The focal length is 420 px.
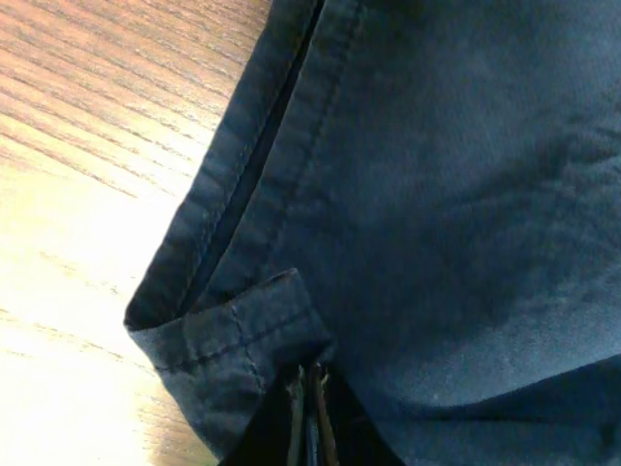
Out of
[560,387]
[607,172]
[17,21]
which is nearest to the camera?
[17,21]

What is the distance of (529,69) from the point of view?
5.70 inches

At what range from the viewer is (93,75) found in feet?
0.47

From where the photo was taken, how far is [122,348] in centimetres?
18.2

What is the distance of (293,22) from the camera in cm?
14.1

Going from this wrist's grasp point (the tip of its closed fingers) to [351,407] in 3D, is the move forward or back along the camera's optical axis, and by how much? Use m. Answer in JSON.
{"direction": "back", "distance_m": 0.025}

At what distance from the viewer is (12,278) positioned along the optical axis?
170 mm

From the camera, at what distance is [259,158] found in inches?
5.98

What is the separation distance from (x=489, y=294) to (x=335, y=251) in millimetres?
64

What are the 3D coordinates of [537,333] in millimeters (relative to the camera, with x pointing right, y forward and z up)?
(93, 170, -41)

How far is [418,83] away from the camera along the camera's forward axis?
0.475 feet

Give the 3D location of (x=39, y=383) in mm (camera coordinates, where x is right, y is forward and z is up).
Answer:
(-123, 188, -68)

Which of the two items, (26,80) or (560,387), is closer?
(26,80)

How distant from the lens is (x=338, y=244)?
0.16 m

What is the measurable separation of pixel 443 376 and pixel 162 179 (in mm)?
135

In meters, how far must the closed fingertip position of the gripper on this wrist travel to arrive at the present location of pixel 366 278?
0.07

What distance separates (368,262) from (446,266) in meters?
0.03

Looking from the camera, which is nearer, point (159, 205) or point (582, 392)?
point (159, 205)

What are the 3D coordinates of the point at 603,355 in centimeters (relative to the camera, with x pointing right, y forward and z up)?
(12.5, 17.7, -5.2)

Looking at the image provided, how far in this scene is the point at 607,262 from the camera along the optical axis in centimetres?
16.6

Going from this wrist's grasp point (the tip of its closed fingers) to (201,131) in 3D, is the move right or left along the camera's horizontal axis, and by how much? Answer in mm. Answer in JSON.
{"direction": "left", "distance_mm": 38}

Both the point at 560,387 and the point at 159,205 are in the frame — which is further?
the point at 560,387

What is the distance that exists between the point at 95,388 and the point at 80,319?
0.04 meters

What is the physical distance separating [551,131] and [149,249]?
15.9cm

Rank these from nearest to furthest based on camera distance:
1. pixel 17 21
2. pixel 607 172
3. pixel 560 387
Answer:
pixel 17 21, pixel 607 172, pixel 560 387

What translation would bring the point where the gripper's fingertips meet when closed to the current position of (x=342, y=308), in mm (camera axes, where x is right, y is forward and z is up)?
(13, 67, 5)
